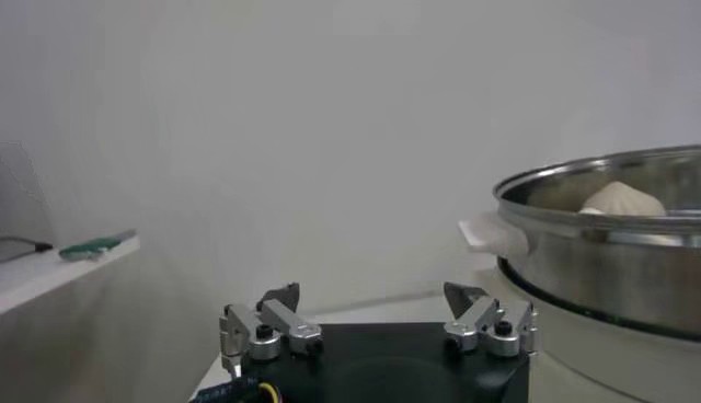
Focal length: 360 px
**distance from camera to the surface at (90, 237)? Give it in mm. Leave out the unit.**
652

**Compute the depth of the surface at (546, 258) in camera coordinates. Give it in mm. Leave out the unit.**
266

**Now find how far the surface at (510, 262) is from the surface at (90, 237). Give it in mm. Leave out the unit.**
701

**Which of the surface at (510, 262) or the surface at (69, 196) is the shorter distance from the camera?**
surface at (510, 262)

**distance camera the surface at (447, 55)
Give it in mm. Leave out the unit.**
580

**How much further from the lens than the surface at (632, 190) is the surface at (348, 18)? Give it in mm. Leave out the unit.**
211

